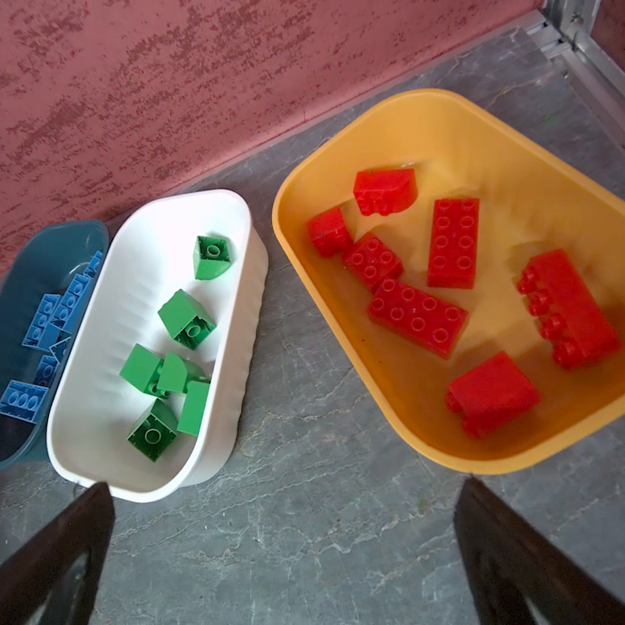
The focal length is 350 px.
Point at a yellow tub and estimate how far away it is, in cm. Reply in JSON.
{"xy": [597, 216], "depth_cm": 20.0}
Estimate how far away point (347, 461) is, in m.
0.256
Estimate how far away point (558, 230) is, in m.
0.231
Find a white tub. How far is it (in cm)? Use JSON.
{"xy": [88, 422], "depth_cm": 32.1}
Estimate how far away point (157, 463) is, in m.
0.311
